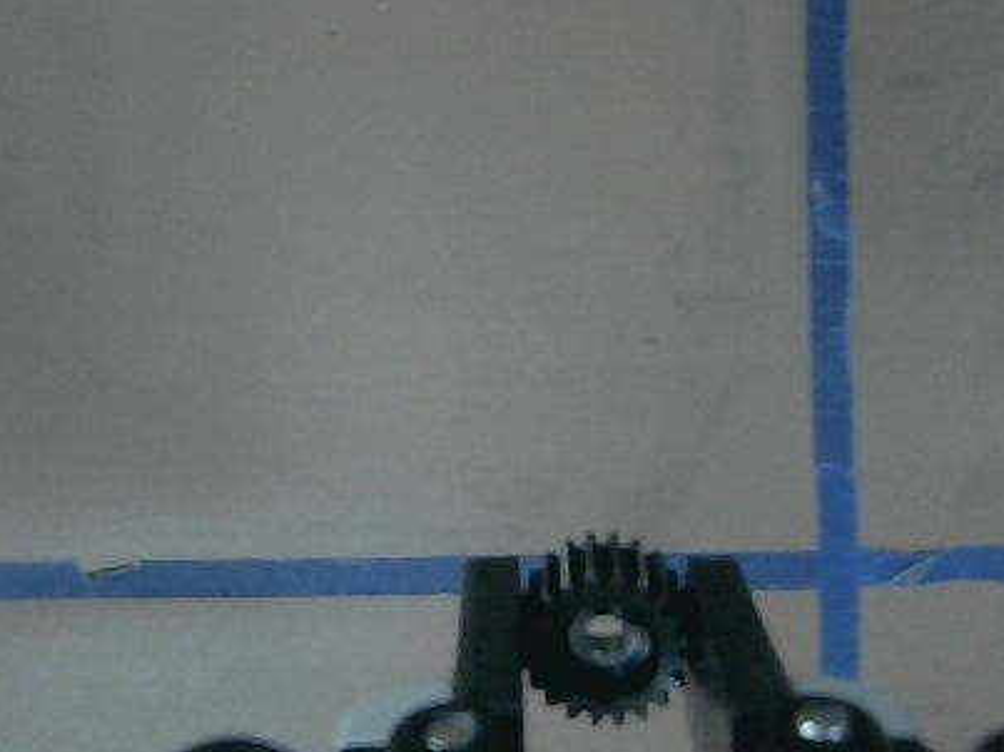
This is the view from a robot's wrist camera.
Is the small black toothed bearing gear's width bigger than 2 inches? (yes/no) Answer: No.
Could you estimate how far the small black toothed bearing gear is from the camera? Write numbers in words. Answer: Six inches.
